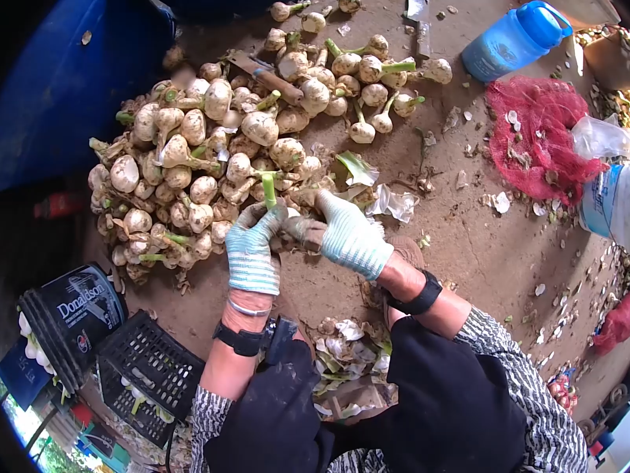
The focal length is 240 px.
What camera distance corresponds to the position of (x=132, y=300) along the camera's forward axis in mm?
557

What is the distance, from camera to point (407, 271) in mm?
254

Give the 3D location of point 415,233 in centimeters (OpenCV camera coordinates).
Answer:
(20.6, -0.8, 46.9)

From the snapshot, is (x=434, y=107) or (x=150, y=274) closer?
(x=434, y=107)

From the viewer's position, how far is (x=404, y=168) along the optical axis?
0.45 metres

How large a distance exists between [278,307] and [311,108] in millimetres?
386

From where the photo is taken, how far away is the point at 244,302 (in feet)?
0.85

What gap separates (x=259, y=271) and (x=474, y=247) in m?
0.48

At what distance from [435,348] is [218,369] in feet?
0.85

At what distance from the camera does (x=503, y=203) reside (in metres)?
0.43

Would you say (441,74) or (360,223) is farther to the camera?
(441,74)

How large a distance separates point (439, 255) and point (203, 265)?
536mm

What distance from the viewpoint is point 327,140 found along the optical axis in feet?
1.46

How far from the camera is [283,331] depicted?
0.30m

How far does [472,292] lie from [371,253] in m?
0.41

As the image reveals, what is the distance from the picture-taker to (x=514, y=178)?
402mm

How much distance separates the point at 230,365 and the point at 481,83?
715 millimetres

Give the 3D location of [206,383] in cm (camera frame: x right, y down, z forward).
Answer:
(-14.5, 18.5, 24.6)

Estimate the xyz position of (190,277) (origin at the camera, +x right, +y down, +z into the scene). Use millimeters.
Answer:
(-301, 94, 523)

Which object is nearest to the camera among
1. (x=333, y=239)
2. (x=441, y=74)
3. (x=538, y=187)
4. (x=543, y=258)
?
(x=333, y=239)

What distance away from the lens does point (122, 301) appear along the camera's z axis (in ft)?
1.80

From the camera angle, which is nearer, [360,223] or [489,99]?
[360,223]

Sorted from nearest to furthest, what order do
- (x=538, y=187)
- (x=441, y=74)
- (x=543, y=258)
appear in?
1. (x=441, y=74)
2. (x=538, y=187)
3. (x=543, y=258)
